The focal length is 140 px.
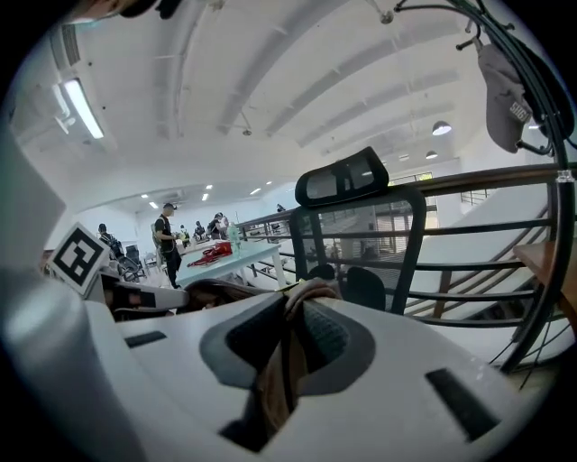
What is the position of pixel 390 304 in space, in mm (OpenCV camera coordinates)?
(292, 225, 308)

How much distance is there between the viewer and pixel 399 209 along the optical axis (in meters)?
0.318

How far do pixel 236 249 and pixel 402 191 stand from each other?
101.8cm

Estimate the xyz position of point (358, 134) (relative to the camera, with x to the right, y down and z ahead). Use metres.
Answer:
(2.279, -3.073, 3.724)

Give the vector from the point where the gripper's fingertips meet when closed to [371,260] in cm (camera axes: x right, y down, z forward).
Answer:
(26.0, 4.9, 26.8)

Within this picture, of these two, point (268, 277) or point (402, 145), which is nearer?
point (268, 277)

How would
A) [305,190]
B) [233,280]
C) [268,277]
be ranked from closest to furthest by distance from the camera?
[305,190] → [268,277] → [233,280]

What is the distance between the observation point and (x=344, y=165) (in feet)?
1.485

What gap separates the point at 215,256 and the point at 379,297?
1.123 meters

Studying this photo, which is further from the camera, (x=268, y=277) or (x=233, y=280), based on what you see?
(x=233, y=280)

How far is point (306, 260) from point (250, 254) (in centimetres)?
57.3

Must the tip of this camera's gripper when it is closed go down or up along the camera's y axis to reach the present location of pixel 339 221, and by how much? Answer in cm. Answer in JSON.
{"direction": "up", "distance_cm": 7.3}

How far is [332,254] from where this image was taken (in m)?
0.483

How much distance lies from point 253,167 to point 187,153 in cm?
180.7

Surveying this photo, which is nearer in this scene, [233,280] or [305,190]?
[305,190]

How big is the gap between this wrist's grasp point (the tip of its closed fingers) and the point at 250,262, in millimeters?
919

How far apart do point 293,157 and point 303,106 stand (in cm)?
186.0

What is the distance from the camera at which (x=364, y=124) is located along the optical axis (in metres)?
3.224

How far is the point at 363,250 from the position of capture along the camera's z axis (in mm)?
398

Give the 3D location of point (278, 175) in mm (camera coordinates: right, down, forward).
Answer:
(-378, -1656, 4175)

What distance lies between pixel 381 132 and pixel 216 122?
186.83 inches

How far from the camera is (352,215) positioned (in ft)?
1.426

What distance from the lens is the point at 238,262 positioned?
2.929 ft

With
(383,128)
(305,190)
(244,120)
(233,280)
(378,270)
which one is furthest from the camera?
(383,128)

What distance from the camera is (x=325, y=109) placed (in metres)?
2.888

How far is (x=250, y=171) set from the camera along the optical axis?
362.4cm

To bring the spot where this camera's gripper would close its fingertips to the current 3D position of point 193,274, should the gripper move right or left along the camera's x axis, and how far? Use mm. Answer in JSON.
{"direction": "left", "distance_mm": 600}
